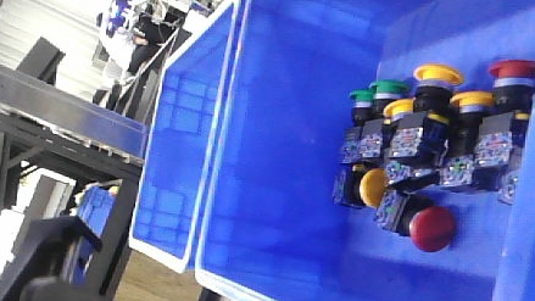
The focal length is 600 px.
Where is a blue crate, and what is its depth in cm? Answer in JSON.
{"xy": [198, 74], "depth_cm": 101.0}
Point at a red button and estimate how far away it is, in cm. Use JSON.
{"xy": [506, 68], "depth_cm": 40.3}
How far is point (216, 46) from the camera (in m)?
0.853
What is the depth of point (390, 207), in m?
0.543
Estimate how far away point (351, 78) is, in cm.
66.0
